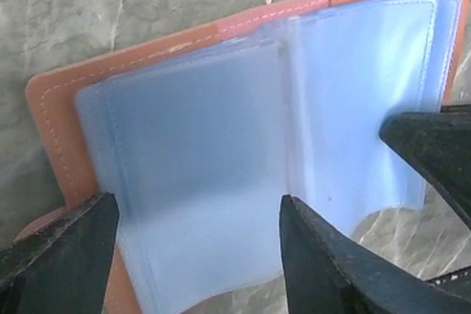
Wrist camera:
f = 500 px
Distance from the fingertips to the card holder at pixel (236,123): 1.1 inches.
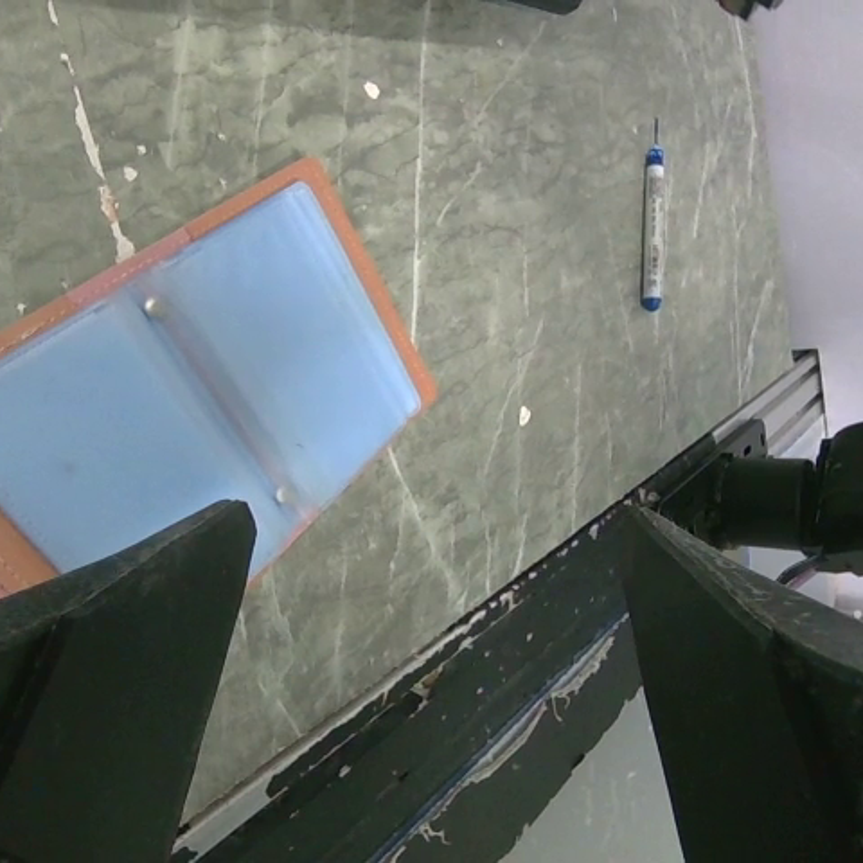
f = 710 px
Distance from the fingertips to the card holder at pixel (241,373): 4.3 inches.
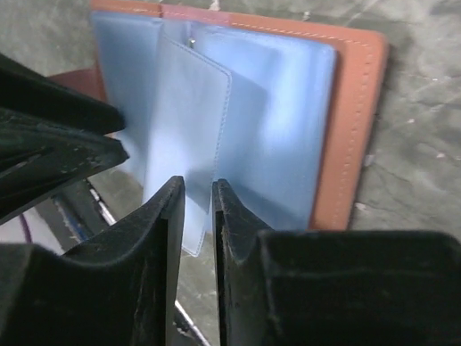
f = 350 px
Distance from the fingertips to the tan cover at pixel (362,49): 3.1 inches.
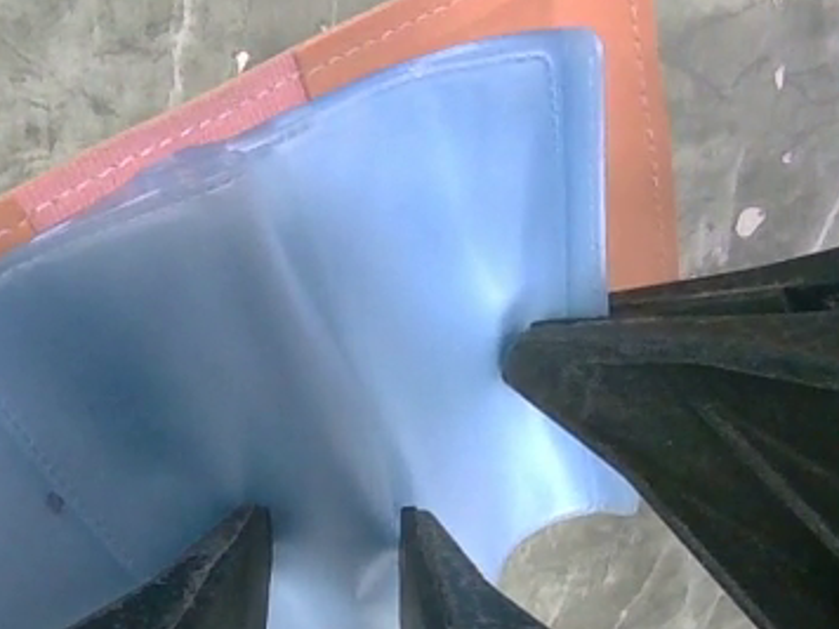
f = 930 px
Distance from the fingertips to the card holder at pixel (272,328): 1.5 inches.
